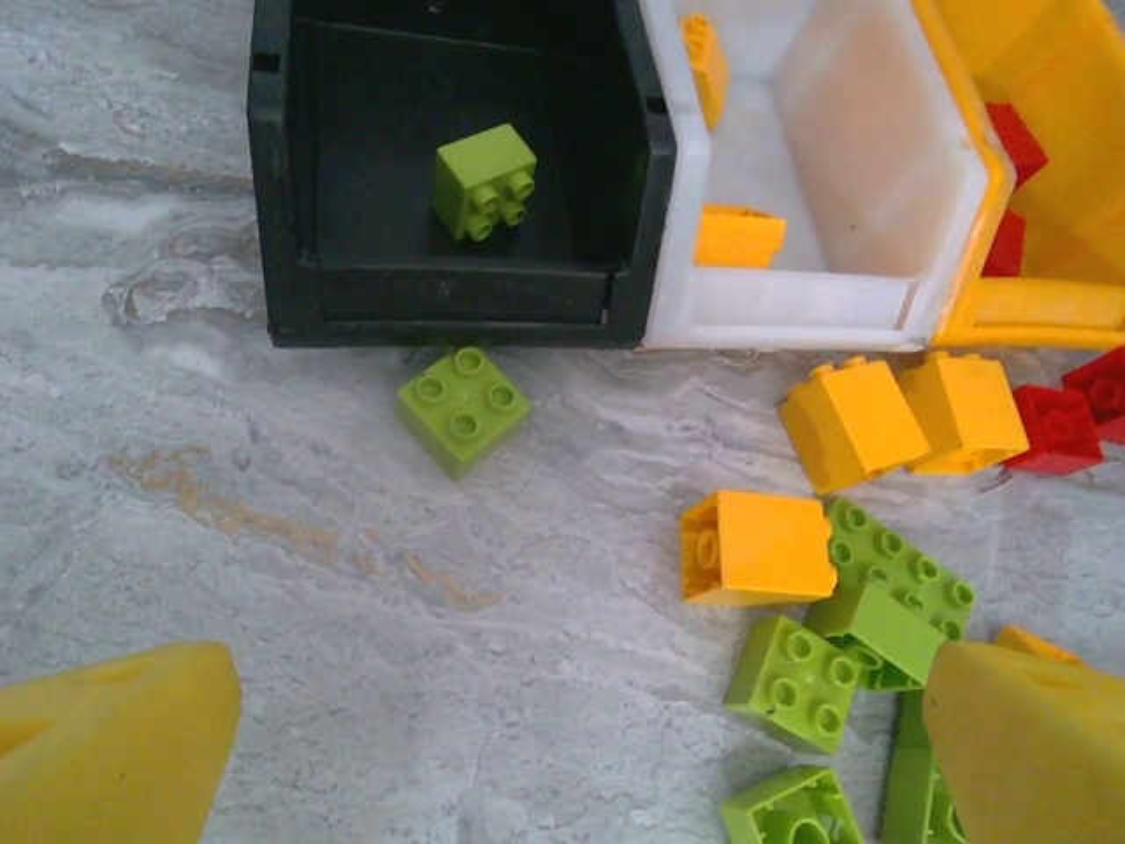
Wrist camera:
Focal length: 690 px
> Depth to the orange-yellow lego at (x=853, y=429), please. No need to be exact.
10 inches
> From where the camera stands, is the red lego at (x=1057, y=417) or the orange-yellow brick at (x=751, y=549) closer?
the orange-yellow brick
